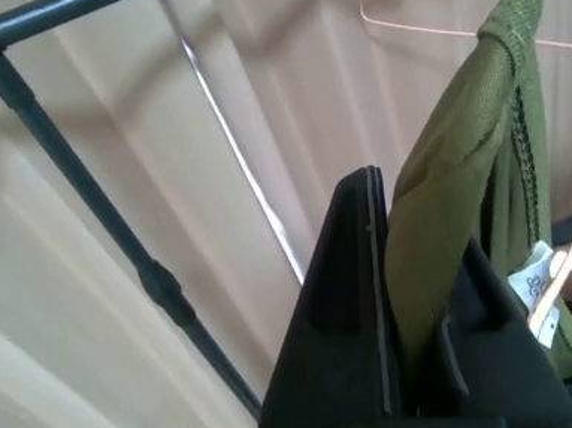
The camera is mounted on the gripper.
How far is pixel column 233, row 300 from where the picture was taken? Measure in centimetres. -> Depth: 97.0 cm.
How much distance separates the camera from pixel column 8, row 193? Measure in centimetres. -> 71.2 cm or so.
Relative to the camera, is pixel column 415, row 117 farther off than pixel column 61, row 117? Reply YES or NO. -> YES
what depth is pixel column 82, row 337 at
Measure in centimetres. -> Roughly 87.5 cm.
Determine whether pixel column 299, row 127 is positioned at a distance of less than 30 cm from the camera. Reply YES or NO. -> NO
